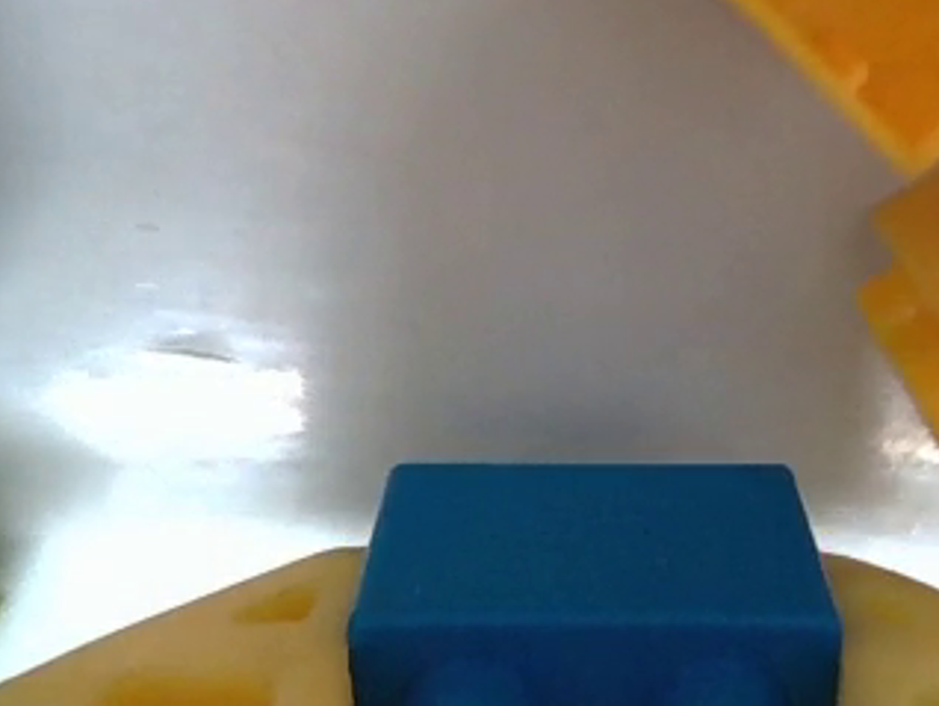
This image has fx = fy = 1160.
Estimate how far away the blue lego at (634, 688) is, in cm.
7.5
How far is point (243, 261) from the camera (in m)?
0.104
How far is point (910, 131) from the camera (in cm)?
7.7
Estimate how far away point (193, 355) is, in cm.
10.7
